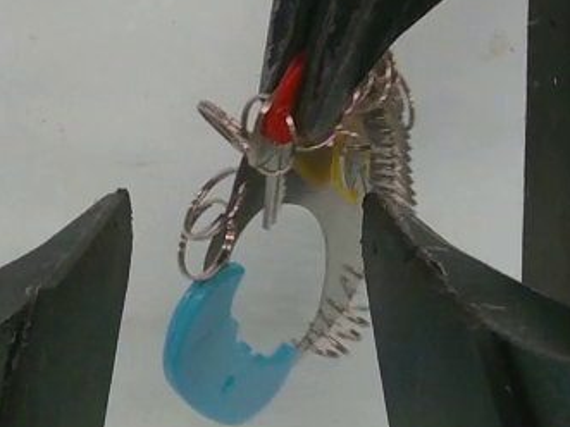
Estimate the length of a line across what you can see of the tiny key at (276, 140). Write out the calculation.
Real size ~ 1.0 cm
Opposite edges: (252, 138), (294, 143)
Apparent size = sqrt((294 - 252)**2 + (143 - 138)**2) = 42 px
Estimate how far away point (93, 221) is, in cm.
12.7
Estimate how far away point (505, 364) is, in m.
0.072
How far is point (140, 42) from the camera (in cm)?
45.0
